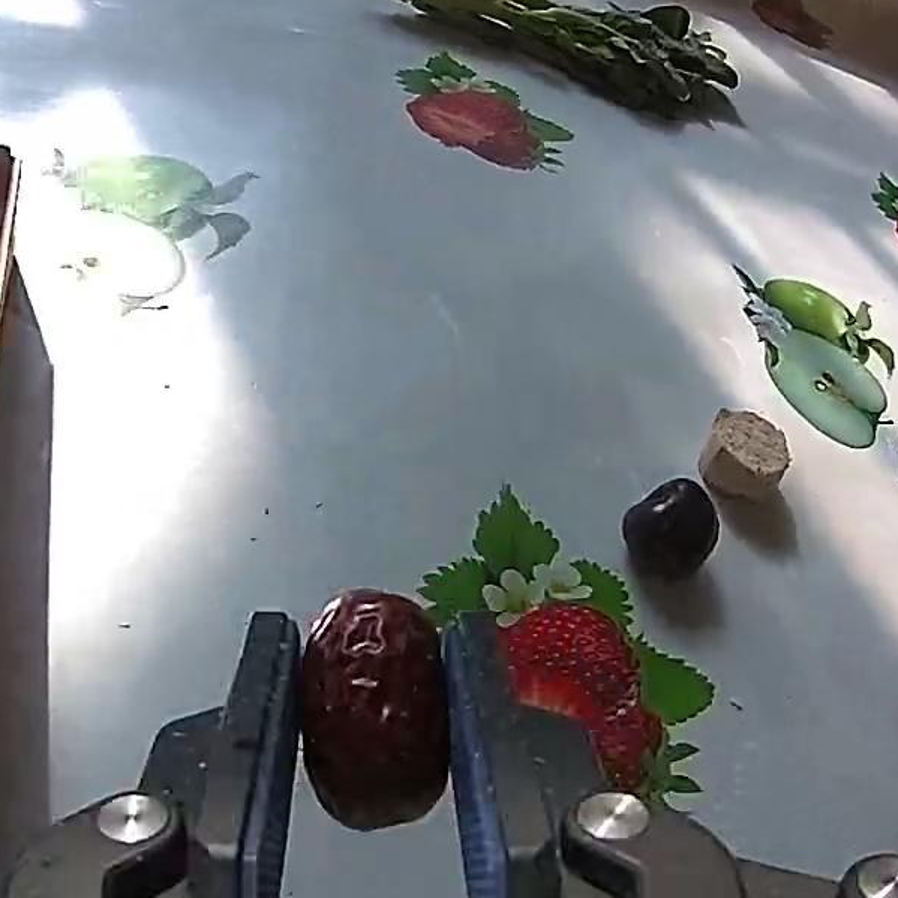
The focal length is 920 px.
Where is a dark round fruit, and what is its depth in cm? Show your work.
Pixel: (672, 534)
Edge pixels: (633, 562), (712, 500)
Span in the image = √((712 - 633)² + (562 - 500)²) = 100 px
Real span ≈ 2.7 cm
Depth = focal length × real span / span in the image = 920 × 2.7 / 100 = 24.8 cm
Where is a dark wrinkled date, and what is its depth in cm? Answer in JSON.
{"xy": [372, 669], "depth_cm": 11.0}
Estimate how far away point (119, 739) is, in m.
0.18
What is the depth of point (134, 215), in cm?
29.4
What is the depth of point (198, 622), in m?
0.21
